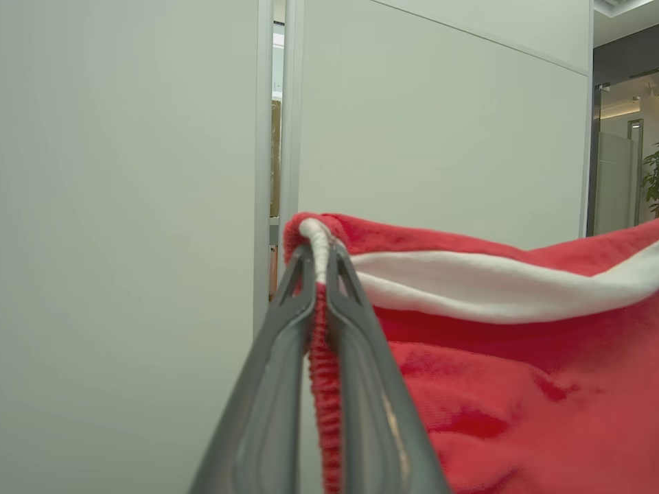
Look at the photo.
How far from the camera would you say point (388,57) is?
around 74.2 cm
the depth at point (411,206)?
around 80.0 cm
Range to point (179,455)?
around 63.3 cm
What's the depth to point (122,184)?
around 55.5 cm
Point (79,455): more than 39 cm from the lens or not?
yes
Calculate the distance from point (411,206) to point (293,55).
around 41.9 cm
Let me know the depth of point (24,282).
around 50.7 cm
